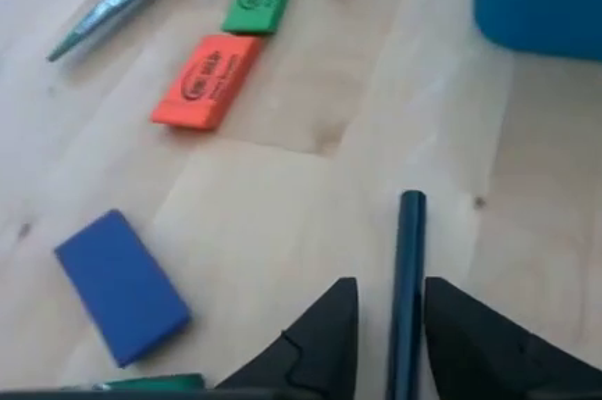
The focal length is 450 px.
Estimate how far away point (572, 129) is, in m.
0.140
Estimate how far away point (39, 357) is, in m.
0.122
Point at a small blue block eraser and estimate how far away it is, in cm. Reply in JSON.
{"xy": [139, 310], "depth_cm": 12.1}
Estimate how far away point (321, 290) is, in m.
0.123
